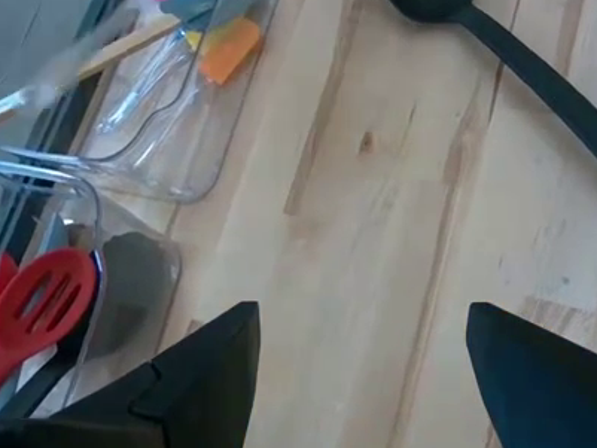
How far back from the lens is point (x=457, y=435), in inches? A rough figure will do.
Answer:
It's about 11 in away.
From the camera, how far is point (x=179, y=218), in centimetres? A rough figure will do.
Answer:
Maybe 40 cm.
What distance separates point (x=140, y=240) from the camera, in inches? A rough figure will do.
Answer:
That's 15 in.
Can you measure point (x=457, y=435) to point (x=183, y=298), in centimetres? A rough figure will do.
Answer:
Roughly 22 cm.
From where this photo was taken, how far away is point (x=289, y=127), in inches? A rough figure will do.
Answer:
It's about 15 in away.
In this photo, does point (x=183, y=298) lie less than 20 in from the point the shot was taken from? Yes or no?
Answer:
Yes.
